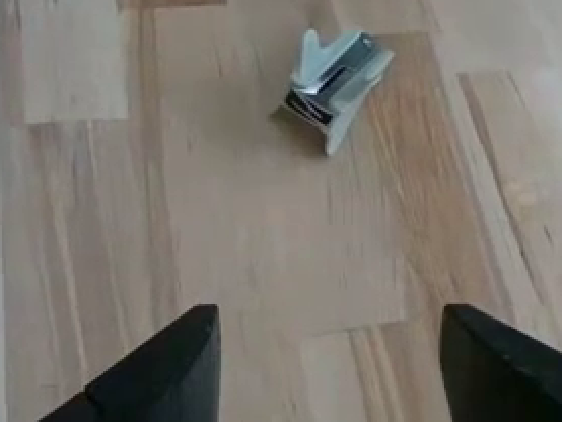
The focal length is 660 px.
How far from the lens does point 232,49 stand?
0.256m

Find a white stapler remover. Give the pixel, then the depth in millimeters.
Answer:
(331, 82), 228 millimeters

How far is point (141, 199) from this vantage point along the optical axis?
22.2cm

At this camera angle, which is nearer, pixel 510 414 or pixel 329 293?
pixel 510 414

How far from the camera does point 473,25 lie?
0.282 meters

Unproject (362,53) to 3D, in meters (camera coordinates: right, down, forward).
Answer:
(0.030, -0.058, 0.243)

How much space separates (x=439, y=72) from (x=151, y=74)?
0.115 metres

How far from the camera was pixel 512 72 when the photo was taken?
0.274 m

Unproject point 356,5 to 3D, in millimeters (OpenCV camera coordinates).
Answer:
(31, -86, 276)

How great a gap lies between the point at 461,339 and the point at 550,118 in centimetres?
19.9

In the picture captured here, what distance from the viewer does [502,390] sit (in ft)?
0.272

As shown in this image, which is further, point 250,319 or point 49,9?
point 49,9

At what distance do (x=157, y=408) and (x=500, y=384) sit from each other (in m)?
0.043

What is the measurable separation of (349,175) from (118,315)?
9.5 cm

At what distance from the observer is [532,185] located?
25.1 centimetres

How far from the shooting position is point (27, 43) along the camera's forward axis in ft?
0.792

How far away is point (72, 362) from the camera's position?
195mm

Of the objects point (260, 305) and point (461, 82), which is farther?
point (461, 82)
